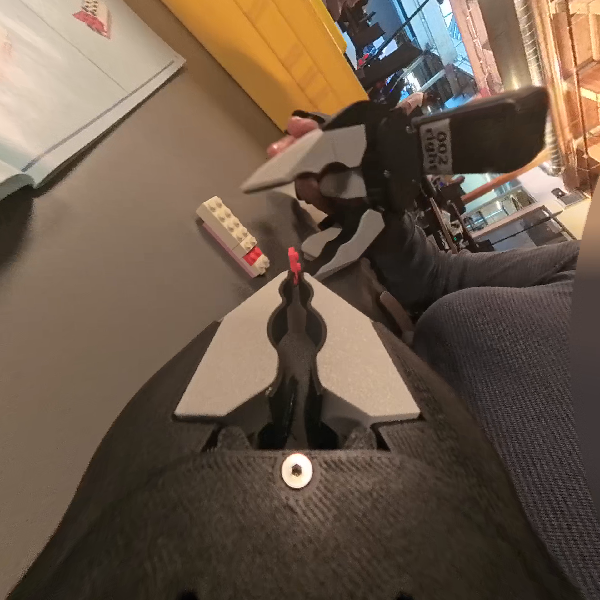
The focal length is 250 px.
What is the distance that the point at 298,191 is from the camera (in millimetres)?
241

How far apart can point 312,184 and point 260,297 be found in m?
0.156

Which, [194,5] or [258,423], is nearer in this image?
[258,423]

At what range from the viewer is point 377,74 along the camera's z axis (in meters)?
1.594

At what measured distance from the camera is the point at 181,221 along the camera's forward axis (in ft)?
0.505

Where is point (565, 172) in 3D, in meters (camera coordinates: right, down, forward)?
(5.071, -2.430, 4.803)

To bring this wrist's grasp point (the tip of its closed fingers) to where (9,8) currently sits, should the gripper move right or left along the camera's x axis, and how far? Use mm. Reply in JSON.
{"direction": "left", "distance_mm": 144}

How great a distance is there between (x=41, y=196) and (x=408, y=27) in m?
6.560

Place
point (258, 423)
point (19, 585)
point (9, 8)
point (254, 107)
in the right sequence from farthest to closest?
point (254, 107), point (9, 8), point (258, 423), point (19, 585)

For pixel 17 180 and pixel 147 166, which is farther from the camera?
pixel 147 166

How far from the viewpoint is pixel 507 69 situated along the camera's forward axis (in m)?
4.276

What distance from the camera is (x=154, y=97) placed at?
17.9cm

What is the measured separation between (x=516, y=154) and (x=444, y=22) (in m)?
6.662

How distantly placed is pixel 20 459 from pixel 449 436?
0.121 m

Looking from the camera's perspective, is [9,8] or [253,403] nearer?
[253,403]

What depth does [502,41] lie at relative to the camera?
4.099 m

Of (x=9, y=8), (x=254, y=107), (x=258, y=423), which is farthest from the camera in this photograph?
(x=254, y=107)

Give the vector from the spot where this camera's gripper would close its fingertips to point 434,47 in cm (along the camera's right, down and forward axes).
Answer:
(241.6, -451.7, 435.8)

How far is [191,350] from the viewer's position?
83mm

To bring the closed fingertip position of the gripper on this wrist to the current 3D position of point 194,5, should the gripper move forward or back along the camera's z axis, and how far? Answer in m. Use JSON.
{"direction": "forward", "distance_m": 0.082}

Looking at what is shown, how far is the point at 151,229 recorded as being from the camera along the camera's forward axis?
13.7 centimetres

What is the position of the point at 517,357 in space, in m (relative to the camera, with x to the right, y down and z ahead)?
(0.184, 0.048, 0.214)

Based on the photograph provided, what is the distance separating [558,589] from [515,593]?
0.010m

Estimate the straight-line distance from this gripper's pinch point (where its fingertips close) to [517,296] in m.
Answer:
0.246

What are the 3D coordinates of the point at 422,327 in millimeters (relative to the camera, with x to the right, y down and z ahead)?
(143, 32, 295)

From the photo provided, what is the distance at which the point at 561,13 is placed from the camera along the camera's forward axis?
372.1cm

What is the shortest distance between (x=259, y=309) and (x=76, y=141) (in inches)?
4.87
